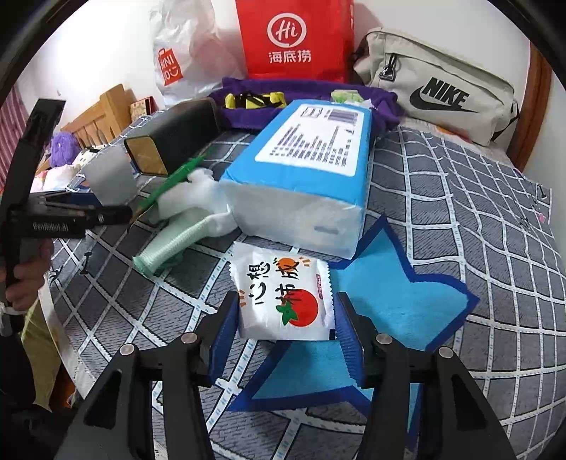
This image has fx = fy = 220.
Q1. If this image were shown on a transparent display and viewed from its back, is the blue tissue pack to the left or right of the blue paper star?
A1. right

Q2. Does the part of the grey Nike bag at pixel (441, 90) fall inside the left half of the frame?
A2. no

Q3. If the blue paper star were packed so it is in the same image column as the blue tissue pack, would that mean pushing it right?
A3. no

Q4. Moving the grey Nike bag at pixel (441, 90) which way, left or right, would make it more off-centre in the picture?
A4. right

